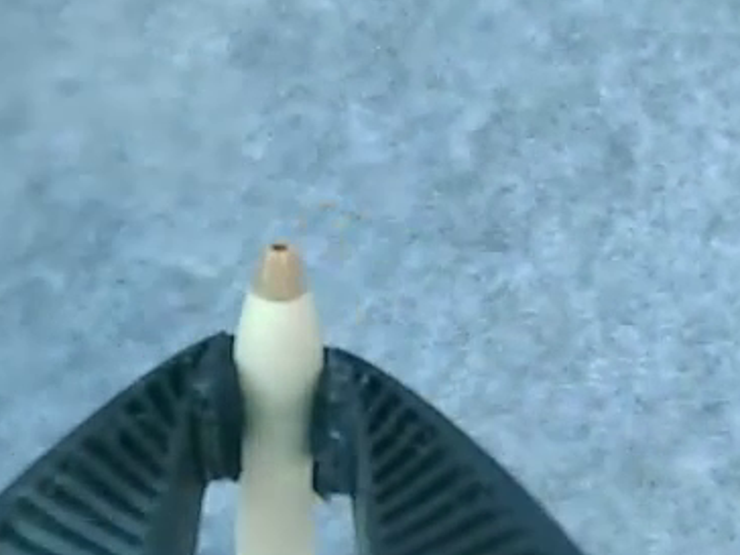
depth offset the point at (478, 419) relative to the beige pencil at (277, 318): 73 mm.
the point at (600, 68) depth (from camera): 172 mm.
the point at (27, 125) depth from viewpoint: 188 mm.
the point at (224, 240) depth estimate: 190 mm.
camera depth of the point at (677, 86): 171 mm.
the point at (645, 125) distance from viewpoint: 173 mm.
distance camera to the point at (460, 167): 180 mm.
